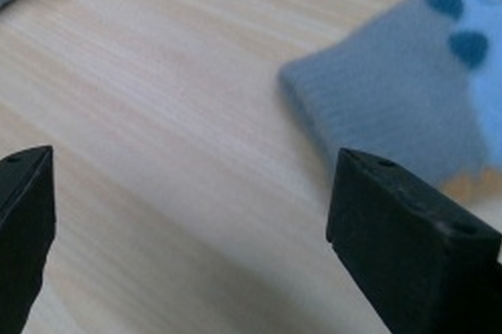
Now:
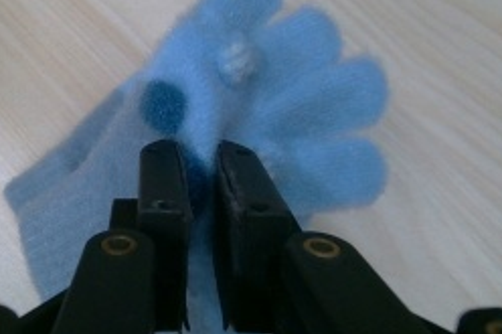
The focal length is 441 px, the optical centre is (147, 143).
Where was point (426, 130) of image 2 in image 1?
out of view
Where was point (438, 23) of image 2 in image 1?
out of view
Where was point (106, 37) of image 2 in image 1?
out of view
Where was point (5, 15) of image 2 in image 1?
out of view
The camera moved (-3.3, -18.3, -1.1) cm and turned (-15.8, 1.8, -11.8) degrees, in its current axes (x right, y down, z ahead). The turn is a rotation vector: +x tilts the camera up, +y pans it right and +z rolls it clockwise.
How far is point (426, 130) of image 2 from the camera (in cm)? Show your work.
Same point in image 1: out of view, so can't triangulate
Estimated depth ≈ 18.4 cm
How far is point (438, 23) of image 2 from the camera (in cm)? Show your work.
Same point in image 1: out of view, so can't triangulate
Estimated depth ≈ 19.1 cm
